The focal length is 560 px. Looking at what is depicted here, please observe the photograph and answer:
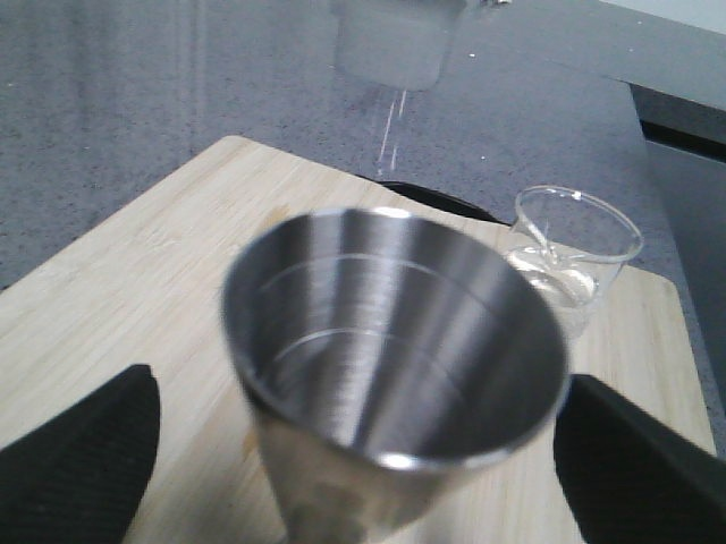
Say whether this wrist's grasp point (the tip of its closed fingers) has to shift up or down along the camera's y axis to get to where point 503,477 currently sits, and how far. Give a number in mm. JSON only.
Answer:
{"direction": "down", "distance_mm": 45}

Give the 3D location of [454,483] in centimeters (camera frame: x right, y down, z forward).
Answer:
(1.1, 2.8, 6.8)

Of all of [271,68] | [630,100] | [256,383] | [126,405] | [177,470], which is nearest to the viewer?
[256,383]

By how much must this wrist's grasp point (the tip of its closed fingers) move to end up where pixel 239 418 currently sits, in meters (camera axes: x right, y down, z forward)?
(-0.041, 0.024, 0.074)

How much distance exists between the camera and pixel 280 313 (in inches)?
3.91

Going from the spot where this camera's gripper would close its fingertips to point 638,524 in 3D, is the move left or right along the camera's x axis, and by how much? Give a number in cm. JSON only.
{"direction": "right", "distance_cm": 4.2}

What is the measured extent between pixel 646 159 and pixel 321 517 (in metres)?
0.510

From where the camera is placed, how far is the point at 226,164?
1.050 feet

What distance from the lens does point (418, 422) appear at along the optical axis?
113mm

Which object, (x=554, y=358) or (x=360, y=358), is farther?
(x=360, y=358)

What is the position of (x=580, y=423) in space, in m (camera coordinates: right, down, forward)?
(0.040, 0.032, 0.105)

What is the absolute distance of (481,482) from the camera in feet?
0.621

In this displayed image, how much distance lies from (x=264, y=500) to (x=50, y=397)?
0.077 metres

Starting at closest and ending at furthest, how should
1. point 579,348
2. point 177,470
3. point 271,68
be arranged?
point 177,470
point 579,348
point 271,68

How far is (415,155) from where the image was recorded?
0.420m

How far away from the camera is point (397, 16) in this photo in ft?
2.459

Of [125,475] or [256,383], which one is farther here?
[125,475]

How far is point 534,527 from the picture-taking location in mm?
181

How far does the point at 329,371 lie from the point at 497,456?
0.051 meters

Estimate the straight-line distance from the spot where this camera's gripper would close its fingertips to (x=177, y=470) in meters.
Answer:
0.085

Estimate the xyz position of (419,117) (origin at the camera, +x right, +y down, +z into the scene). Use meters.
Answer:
(0.048, -0.114, 0.482)

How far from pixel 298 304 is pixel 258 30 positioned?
1.792 ft

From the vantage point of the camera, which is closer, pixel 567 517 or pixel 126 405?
pixel 126 405

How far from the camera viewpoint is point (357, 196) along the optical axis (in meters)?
0.323

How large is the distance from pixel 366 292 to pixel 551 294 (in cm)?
14.1

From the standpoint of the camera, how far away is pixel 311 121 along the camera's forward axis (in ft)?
1.419

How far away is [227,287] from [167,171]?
0.277 metres
